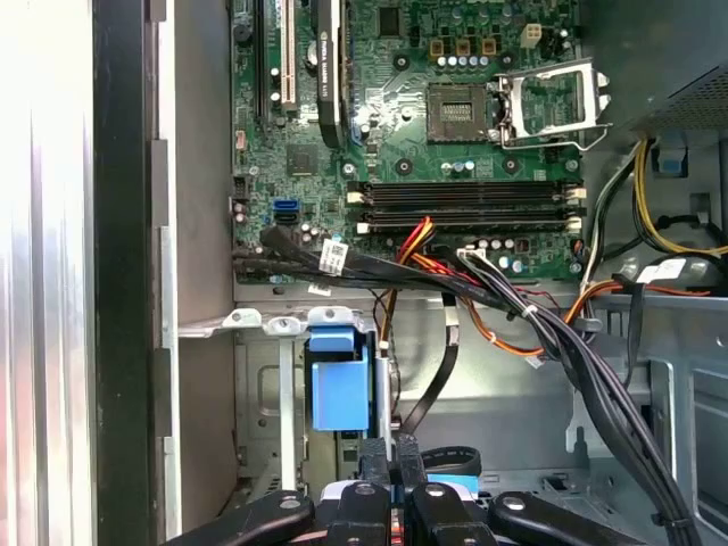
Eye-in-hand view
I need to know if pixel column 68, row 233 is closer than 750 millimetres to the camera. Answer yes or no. yes
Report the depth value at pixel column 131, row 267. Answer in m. Maybe 0.157 metres.
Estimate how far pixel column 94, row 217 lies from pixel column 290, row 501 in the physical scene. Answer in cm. Looks like 11.9 centimetres.
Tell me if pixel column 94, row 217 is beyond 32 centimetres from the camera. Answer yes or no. no
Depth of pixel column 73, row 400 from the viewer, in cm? Looks like 33.0 centimetres.
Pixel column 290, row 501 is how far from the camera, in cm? Maybe 10.3 centimetres.
